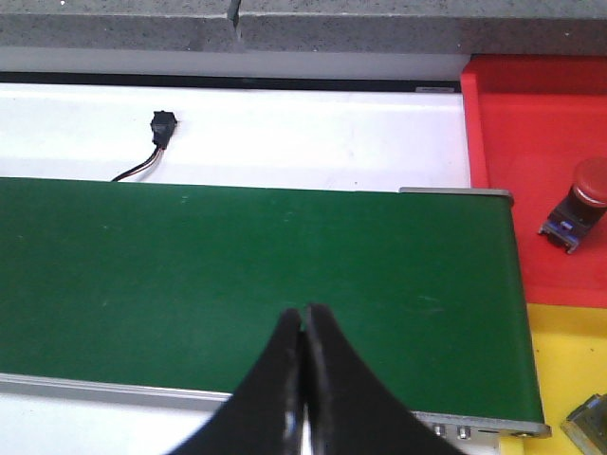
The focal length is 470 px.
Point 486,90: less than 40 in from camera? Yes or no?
yes

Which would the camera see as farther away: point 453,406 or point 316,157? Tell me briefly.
Point 316,157 is more distant.

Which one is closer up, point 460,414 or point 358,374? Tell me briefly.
Point 358,374 sits closer.

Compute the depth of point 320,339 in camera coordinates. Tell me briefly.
Roughly 3.7 in from the viewpoint.

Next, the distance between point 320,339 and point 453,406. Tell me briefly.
My estimate is 7.9 in.

